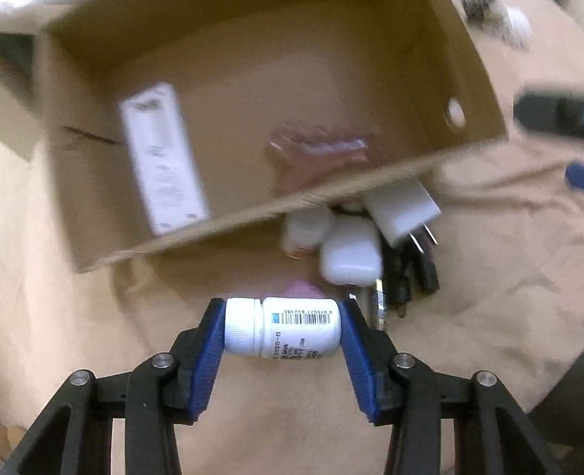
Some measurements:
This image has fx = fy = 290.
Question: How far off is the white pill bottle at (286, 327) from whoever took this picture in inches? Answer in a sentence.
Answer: The range from the camera to the white pill bottle at (286, 327) is 4.2 inches.

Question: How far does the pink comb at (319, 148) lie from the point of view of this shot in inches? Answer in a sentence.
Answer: The camera depth at the pink comb at (319, 148) is 9.2 inches.

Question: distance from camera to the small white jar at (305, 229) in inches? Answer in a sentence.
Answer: Relative to the camera, the small white jar at (305, 229) sits at a depth of 7.8 inches.

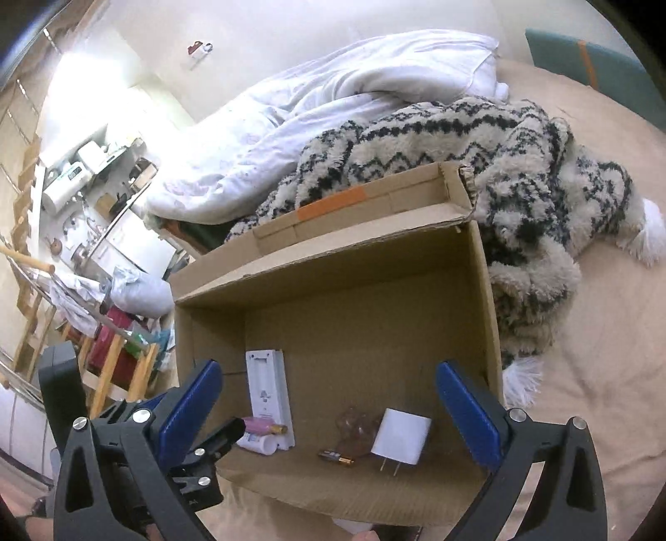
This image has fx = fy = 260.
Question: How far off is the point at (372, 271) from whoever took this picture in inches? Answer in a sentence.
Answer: The range from the camera to the point at (372, 271) is 8.1 inches.

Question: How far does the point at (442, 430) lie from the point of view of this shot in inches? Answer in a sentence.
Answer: The camera depth at the point at (442, 430) is 7.6 inches.

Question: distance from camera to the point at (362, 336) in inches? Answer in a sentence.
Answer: Relative to the camera, the point at (362, 336) sits at a depth of 9.6 inches.

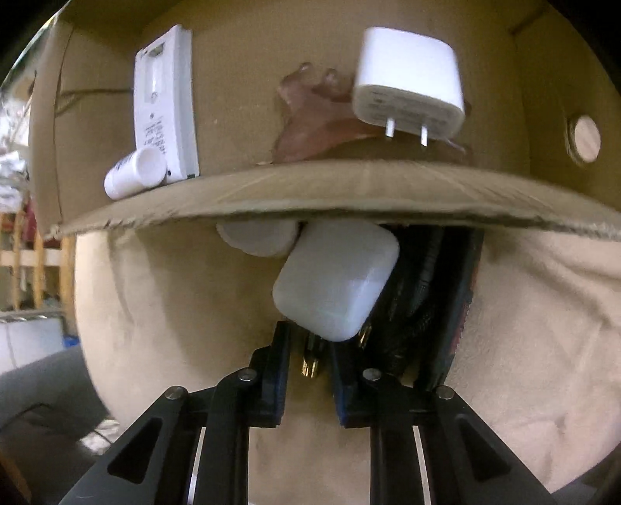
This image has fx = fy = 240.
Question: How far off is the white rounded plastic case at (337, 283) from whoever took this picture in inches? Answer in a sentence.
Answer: The range from the camera to the white rounded plastic case at (337, 283) is 3.4 inches.

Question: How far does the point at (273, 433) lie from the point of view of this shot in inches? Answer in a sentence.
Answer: The camera depth at the point at (273, 433) is 5.4 inches.

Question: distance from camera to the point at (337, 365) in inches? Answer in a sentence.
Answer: Relative to the camera, the point at (337, 365) sits at a depth of 3.3 inches.

